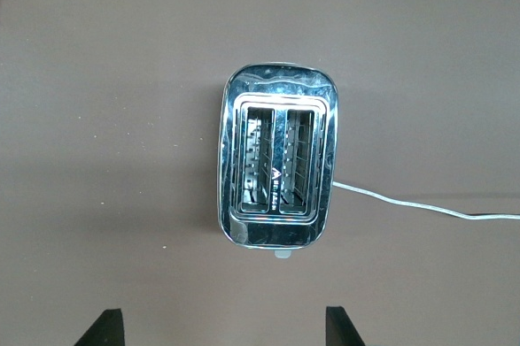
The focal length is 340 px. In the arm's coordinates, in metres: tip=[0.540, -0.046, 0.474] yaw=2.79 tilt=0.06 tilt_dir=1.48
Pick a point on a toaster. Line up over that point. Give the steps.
Toaster: at (276, 174)
Going straight down, the gripper lands at: (233, 195)
Error right in the image ≈ 0.057 m
Error up in the image ≈ 0.026 m
Image right, in the arm's axes = (cos(yaw), sin(yaw)) = (cos(2.79), sin(2.79)) = (-0.939, 0.344)
Image up, in the arm's axes = (-sin(yaw), cos(yaw)) = (-0.344, -0.939)
Move = error right × image right + error up × image up = 0.057 × (-0.939, 0.344) + 0.026 × (-0.344, -0.939) = (-0.062, -0.005) m
New position = tip + move = (0.540, -0.046) + (-0.062, -0.005) = (0.478, -0.051) m
Length of the move = √((-0.062)² + (-0.005)²) = 0.062 m
Lined up to begin with (within 0.02 m)? 0.062 ≥ 0.02, so no
